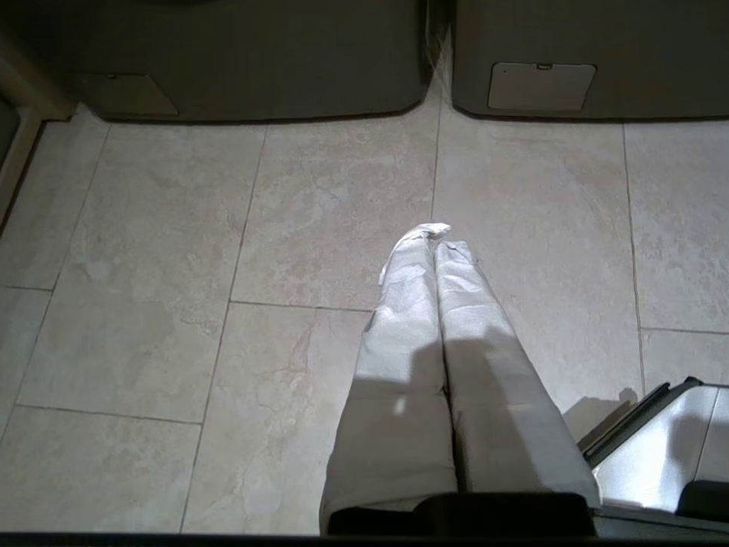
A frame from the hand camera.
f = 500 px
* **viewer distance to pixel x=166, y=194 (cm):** 99.5
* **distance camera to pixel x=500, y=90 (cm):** 85.5
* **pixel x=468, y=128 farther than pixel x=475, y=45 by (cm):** 16.2
